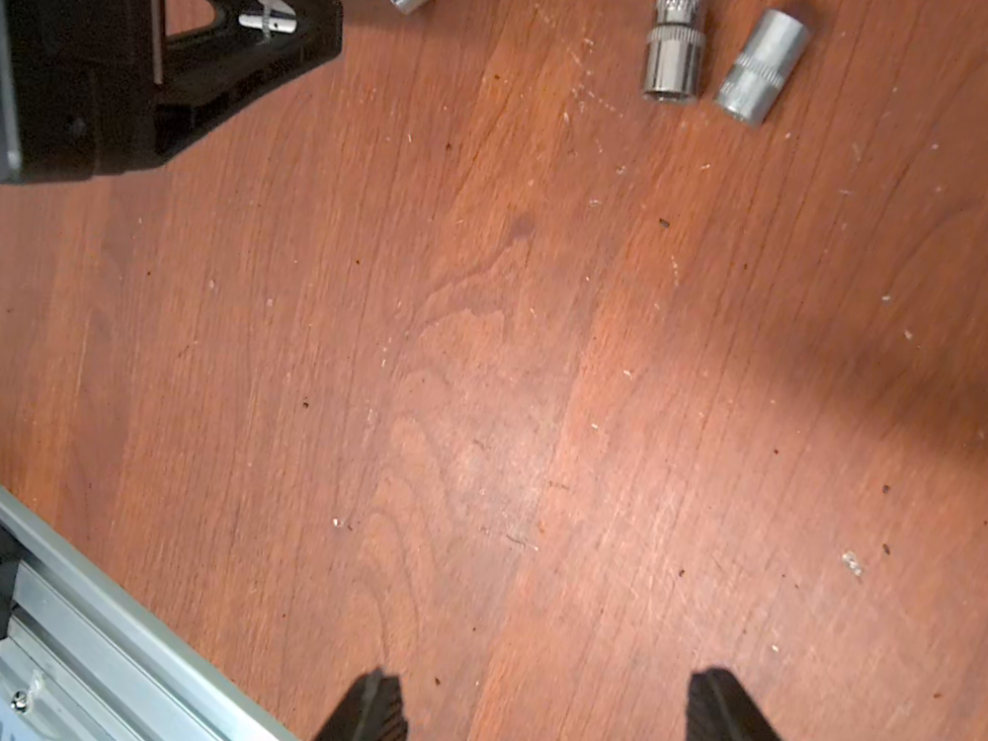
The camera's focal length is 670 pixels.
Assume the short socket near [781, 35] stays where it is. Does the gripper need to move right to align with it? Yes.
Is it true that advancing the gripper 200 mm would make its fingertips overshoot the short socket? Yes.
